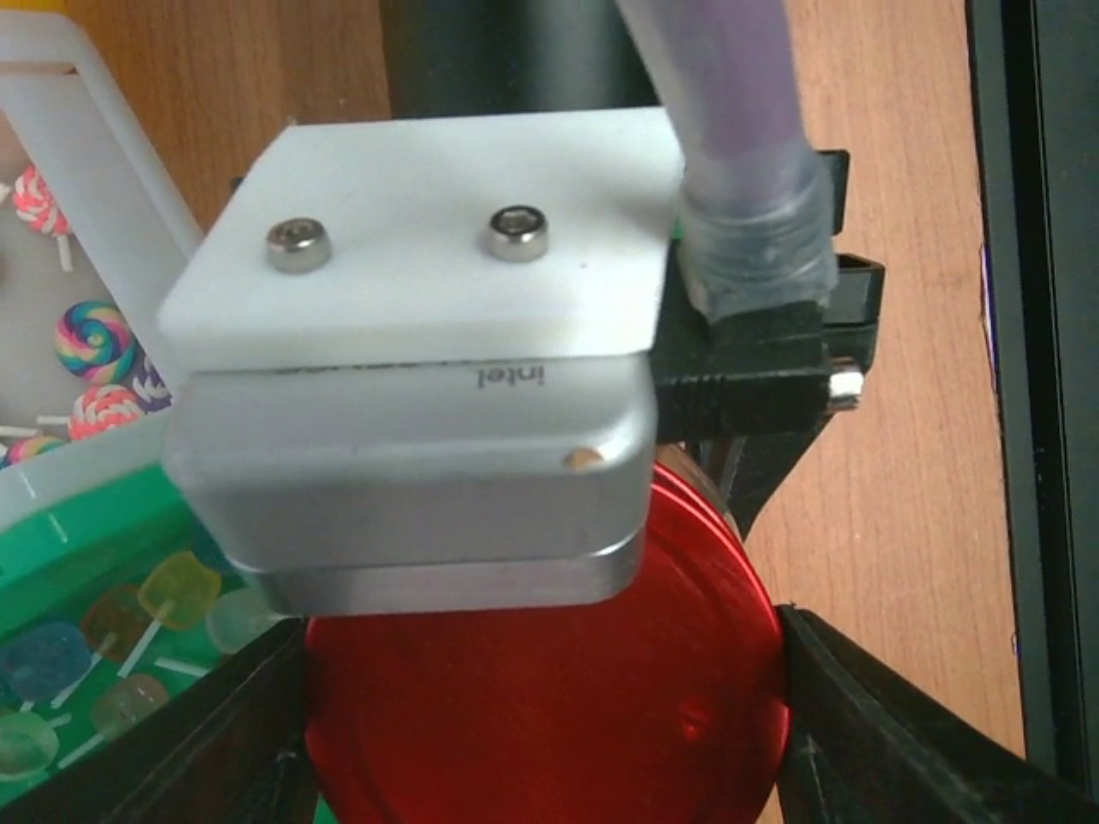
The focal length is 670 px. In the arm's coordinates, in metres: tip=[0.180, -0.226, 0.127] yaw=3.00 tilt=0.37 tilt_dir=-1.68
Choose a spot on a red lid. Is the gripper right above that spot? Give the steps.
Red lid: pixel (517, 678)
Spot straight below the gripper: (547, 657)
Offset right in the image ≈ -0.003 m
Offset up in the image ≈ 0.002 m
Image right, in the arm's axes = (cos(yaw), sin(yaw)) = (cos(3.00), sin(3.00)) = (-0.990, 0.141)
Image up, in the arm's axes = (-sin(yaw), cos(yaw)) = (-0.141, -0.990)
Move = offset right * image right + offset up * image up = -0.003 * (-0.990, 0.141) + 0.002 * (-0.141, -0.990) = (0.003, -0.002) m
Target = tip + move = (0.180, -0.226) + (0.003, -0.002) = (0.183, -0.228) m
Length of the move = sqrt(0.003^2 + (-0.002)^2) = 0.004 m
Lined up (within 0.02 m)? 0.004 < 0.02, so yes
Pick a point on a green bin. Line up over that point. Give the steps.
Green bin: pixel (67, 534)
Spot straight below the gripper: (547, 657)
Offset right in the image ≈ -0.100 m
Offset up in the image ≈ 0.007 m
Image right, in the arm's axes = (cos(yaw), sin(yaw)) = (cos(3.00), sin(3.00)) = (-0.990, 0.141)
Image up, in the arm's axes = (-sin(yaw), cos(yaw)) = (-0.141, -0.990)
Move = offset right * image right + offset up * image up = -0.100 * (-0.990, 0.141) + 0.007 * (-0.141, -0.990) = (0.098, -0.021) m
Target = tip + move = (0.180, -0.226) + (0.098, -0.021) = (0.278, -0.247) m
Length of the move = sqrt(0.098^2 + (-0.021)^2) = 0.100 m
Lined up before moving (within 0.02 m)? 0.100 >= 0.02, so no
